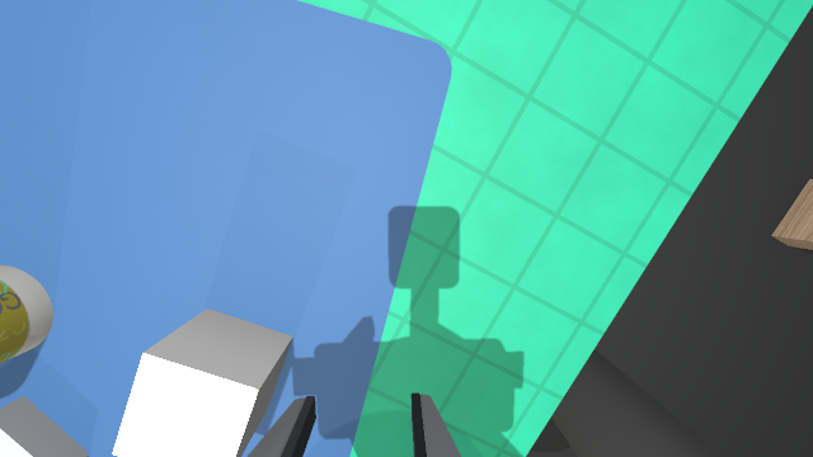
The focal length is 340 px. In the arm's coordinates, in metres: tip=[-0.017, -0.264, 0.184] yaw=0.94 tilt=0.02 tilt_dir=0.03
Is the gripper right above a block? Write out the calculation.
Block: pixel (33, 433)
Spot straight below the gripper: (380, 275)
Gap right in the image ≈ -0.222 m
Gap up in the image ≈ -0.095 m
Image right, in the arm's axes = (cos(yaw), sin(yaw)) = (cos(0.94), sin(0.94)) = (0.590, 0.808)
Image up, in the arm's axes = (-sin(yaw), cos(yaw)) = (-0.808, 0.590)
Move = gap right × image right + gap up × image up = -0.222 × (0.590, 0.808) + (-0.095) × (-0.808, 0.590) = (-0.054, -0.235) m
New position = tip + move = (-0.017, -0.264) + (-0.054, -0.235) = (-0.071, -0.499) m
Distance to move = √((-0.054)² + (-0.235)²) = 0.241 m
Lined up (within 0.02 m)? 0.241 ≥ 0.02, so no
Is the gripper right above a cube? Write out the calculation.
Cube: pixel (202, 389)
Spot straight below the gripper: (380, 275)
Gap right in the image ≈ -0.087 m
Gap up in the image ≈ -0.039 m
Image right, in the arm's axes = (cos(yaw), sin(yaw)) = (cos(0.94), sin(0.94)) = (0.590, 0.808)
Image up, in the arm's axes = (-sin(yaw), cos(yaw)) = (-0.808, 0.590)
Move = gap right × image right + gap up × image up = -0.087 × (0.590, 0.808) + (-0.039) × (-0.808, 0.590) = (-0.020, -0.093) m
New position = tip + move = (-0.017, -0.264) + (-0.020, -0.093) = (-0.037, -0.357) m
Distance to move = √((-0.020)² + (-0.093)²) = 0.095 m
Lined up (within 0.02 m)? 0.095 ≥ 0.02, so no
